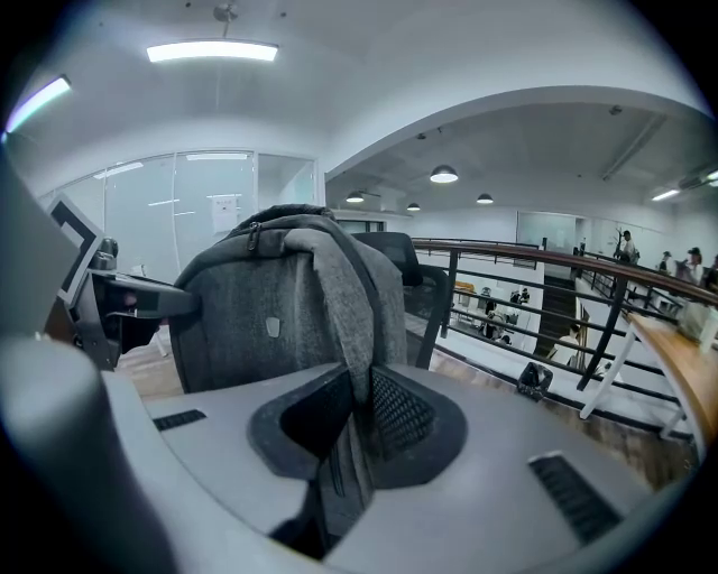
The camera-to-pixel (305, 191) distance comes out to 9 ft.
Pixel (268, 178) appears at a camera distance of 7 ft.
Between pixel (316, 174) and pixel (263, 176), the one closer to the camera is pixel (263, 176).
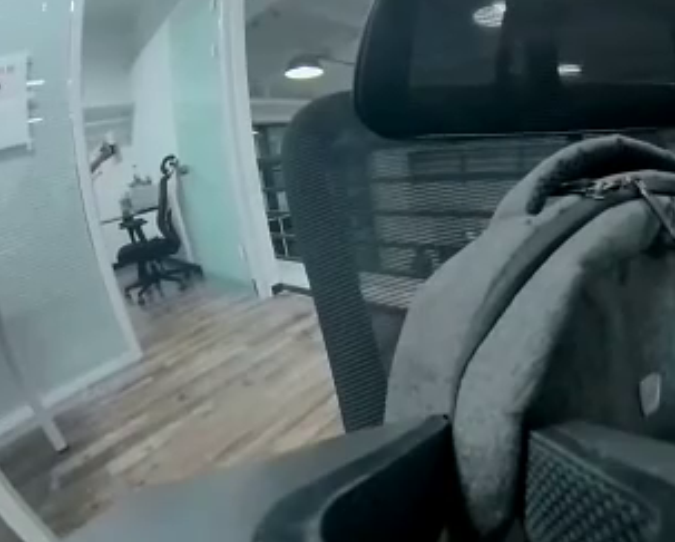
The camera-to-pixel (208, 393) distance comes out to 5 ft.
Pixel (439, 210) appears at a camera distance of 1 ft.
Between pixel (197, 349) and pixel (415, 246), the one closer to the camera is pixel (415, 246).
